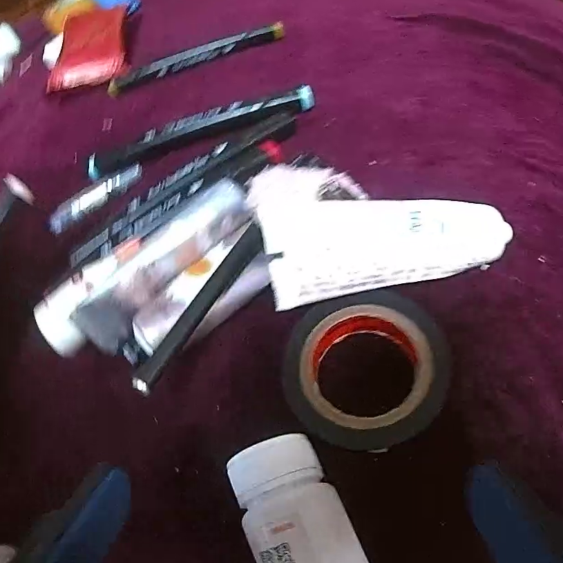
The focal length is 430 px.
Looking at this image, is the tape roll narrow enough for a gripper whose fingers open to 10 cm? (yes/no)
Yes.
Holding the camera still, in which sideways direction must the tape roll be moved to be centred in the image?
Left.
